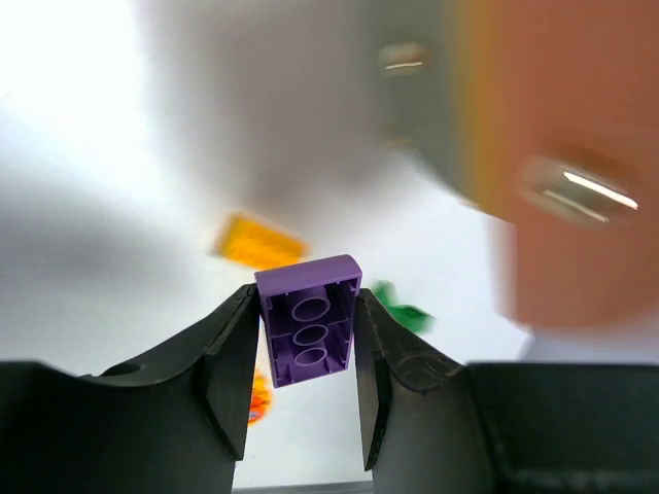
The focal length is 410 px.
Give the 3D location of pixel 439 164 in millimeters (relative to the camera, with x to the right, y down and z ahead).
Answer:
(84, -62, 289)

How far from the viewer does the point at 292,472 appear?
0.444 metres

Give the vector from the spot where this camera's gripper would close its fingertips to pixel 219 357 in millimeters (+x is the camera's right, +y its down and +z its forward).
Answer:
(-17, 7, -59)

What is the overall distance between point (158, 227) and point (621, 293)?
0.820ft

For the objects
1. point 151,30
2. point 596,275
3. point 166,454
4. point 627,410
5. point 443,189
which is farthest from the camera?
point 443,189

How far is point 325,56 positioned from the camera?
300 mm

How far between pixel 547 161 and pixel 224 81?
202 millimetres

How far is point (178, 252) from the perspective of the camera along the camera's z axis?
0.914ft

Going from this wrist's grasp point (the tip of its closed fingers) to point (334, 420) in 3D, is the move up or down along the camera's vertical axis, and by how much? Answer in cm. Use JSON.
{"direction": "down", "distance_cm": 17.7}

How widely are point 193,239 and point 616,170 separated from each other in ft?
0.791

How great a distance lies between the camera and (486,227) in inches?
21.13

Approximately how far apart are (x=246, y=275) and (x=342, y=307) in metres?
0.180

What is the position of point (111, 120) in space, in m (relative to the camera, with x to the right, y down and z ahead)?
(-0.119, -0.074, 0.227)

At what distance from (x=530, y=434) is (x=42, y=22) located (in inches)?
10.14

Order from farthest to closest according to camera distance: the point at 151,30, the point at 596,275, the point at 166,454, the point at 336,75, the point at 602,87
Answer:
the point at 336,75 → the point at 151,30 → the point at 596,275 → the point at 602,87 → the point at 166,454

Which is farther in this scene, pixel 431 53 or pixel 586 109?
pixel 431 53

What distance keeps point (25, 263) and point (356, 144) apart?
25.2cm

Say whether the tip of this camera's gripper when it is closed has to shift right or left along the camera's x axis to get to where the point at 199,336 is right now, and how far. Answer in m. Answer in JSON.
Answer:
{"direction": "left", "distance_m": 0.024}

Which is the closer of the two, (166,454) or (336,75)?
(166,454)

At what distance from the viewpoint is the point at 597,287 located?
0.158 metres

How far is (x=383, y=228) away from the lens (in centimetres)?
40.5

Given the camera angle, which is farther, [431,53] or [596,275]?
[431,53]

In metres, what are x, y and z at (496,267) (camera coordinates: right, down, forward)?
(0.258, 0.024, 0.594)

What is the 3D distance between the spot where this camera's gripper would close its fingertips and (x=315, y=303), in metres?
0.004

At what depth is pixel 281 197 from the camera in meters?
0.317

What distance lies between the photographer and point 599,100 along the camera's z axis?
116 mm

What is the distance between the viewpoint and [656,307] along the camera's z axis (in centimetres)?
14.6
